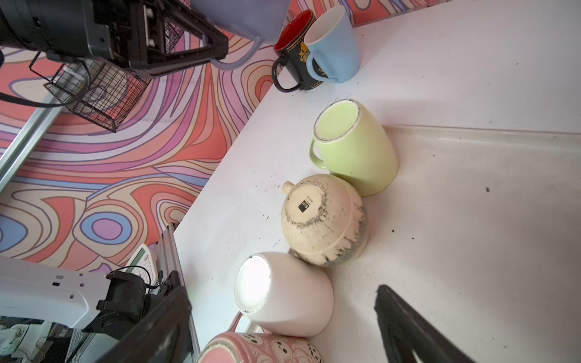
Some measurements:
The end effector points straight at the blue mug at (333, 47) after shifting 10.3 centimeters to the right and 12.3 centimeters up.
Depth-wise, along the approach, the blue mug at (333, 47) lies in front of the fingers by 36.0 centimeters.
